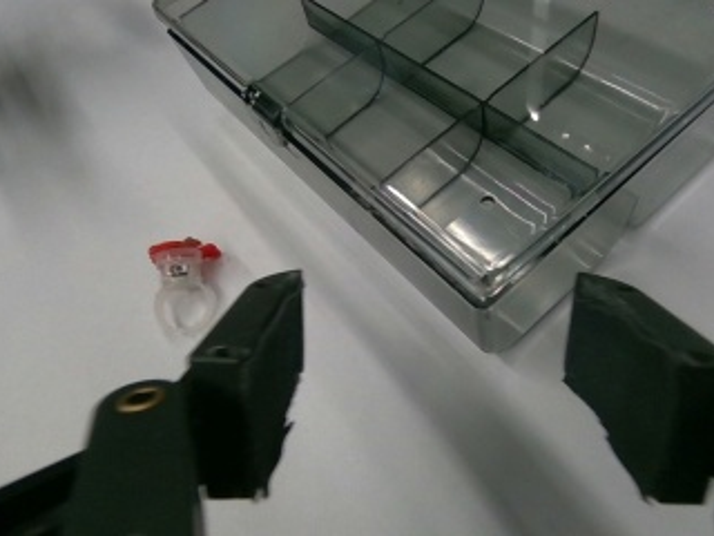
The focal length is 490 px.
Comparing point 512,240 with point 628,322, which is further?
point 512,240

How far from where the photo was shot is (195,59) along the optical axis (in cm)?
19.2

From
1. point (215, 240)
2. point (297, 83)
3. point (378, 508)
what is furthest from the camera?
point (297, 83)

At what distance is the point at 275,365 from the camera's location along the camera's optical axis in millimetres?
80

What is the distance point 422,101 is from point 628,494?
6.15 inches

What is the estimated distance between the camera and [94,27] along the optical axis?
32.3 centimetres

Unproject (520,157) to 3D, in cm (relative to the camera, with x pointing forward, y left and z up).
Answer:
(16.5, -5.7, 3.8)

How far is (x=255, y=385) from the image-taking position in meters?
0.070

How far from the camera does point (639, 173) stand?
118 millimetres

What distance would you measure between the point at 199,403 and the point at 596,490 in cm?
10.7

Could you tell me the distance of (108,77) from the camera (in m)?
0.288

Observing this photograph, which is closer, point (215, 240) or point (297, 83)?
point (215, 240)

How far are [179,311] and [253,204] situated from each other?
52mm

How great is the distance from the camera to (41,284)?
0.217 metres

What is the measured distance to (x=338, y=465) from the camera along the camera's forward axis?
0.473 ft

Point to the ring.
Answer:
(181, 278)

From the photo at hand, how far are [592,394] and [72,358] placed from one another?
18.5cm

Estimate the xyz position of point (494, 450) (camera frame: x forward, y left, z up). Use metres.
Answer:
(0.134, -0.039, -0.051)
